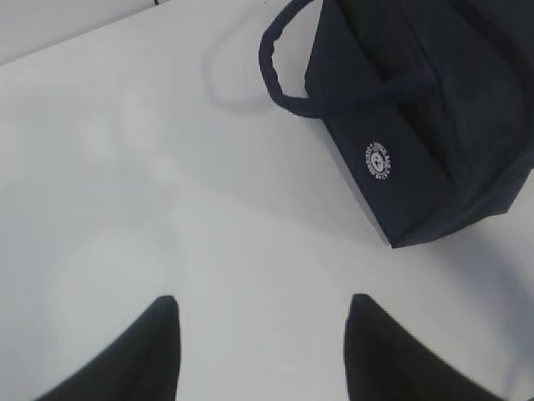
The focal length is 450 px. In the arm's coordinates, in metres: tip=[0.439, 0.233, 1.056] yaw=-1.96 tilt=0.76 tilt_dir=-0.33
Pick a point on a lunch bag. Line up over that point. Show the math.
Lunch bag: pixel (438, 121)
Where the gripper would land: (275, 377)
Error right in the image: about 0.115 m
Error up in the image: about 0.160 m
Image right, in the arm's axes = (cos(yaw), sin(yaw)) = (cos(-1.96), sin(-1.96)) = (-0.379, -0.925)
Image up, in the arm's axes = (-sin(yaw), cos(yaw)) = (0.925, -0.379)
Move = error right * image right + error up * image up = 0.115 * (-0.379, -0.925) + 0.160 * (0.925, -0.379) = (0.104, -0.167) m
Target = tip + move = (0.439, 0.233) + (0.104, -0.167) = (0.543, 0.066) m
Length of the move = sqrt(0.104^2 + (-0.167)^2) = 0.197 m
Lined up before the move (within 0.02 m)? 0.197 >= 0.02, so no
